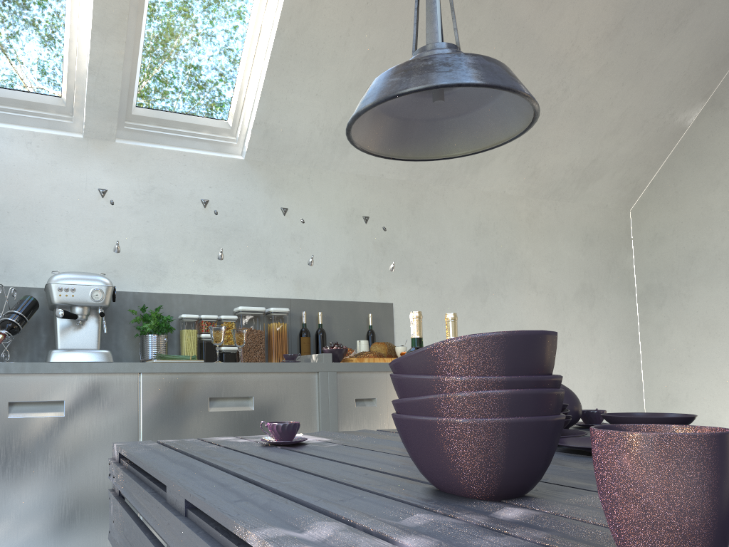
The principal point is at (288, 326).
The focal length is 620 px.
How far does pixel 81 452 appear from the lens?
9.54ft

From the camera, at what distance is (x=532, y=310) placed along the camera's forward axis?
15.7ft

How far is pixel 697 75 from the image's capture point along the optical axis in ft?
14.8

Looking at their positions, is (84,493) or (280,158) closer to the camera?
(84,493)

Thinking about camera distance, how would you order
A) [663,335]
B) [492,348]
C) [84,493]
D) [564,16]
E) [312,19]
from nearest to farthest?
[492,348] < [84,493] < [312,19] < [564,16] < [663,335]

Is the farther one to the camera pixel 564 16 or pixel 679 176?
pixel 679 176

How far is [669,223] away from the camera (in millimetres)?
4975

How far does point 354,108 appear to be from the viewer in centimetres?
393

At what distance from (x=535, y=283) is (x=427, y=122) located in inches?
141

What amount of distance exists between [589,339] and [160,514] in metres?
4.76

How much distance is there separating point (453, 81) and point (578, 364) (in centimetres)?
425

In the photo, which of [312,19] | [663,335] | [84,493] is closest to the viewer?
[84,493]

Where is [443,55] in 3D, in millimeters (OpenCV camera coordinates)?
(325, -553, 1273)

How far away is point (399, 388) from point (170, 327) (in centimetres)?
274

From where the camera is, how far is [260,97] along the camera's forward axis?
371cm

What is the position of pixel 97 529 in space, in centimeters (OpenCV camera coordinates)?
(-90, 95, 290)

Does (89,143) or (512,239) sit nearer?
(89,143)

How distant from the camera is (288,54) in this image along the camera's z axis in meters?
3.58

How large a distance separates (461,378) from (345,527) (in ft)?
0.77

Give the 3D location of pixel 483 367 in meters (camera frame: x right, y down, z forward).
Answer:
(0.23, 0.05, 0.75)

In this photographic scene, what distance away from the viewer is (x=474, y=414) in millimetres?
744

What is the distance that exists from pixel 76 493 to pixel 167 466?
1.95 metres

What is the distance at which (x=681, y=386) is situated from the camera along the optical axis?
4864mm
